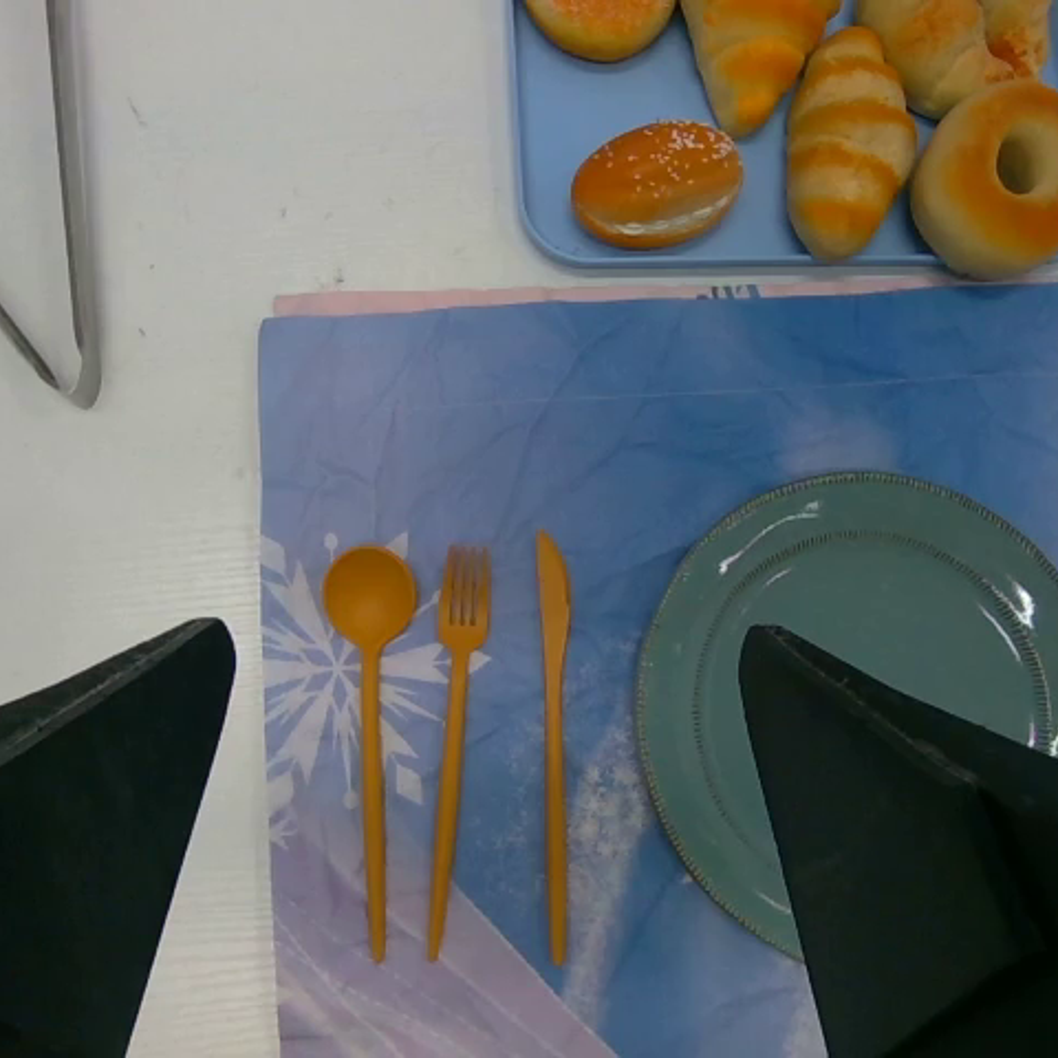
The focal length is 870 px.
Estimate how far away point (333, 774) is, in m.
0.37
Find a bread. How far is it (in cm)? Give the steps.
Location: (655, 184)
Edge pixels: (575, 213), (740, 158)
Size in the image = sqrt((740 - 575)^2 + (213 - 158)^2) = 174 px
Real size: about 8.1 cm
Distance = focal length * real size / size in the image = 870 * 8.1 / 174 = 40.5 cm
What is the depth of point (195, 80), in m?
0.43
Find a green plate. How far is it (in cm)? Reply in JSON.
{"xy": [858, 640], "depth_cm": 39.7}
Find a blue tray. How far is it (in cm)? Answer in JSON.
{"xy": [549, 133], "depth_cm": 43.5}
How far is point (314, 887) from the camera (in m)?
0.36
